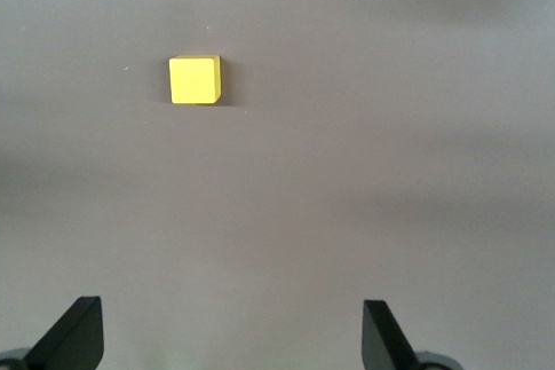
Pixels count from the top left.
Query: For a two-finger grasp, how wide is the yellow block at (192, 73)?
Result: Approximately 5.4cm.
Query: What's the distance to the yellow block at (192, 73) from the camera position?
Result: Approximately 48.8cm.
